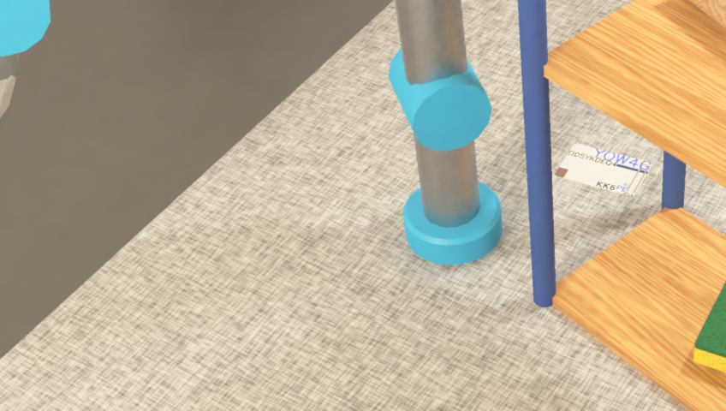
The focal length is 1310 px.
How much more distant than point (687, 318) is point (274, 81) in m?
1.40 metres behind.
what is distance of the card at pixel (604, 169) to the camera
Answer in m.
The camera is 1.34 metres from the card at pixel (604, 169).
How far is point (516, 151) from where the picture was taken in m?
The camera is 1.38 metres from point (516, 151).
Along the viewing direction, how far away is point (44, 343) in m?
It's roughly 1.26 metres from the lens.
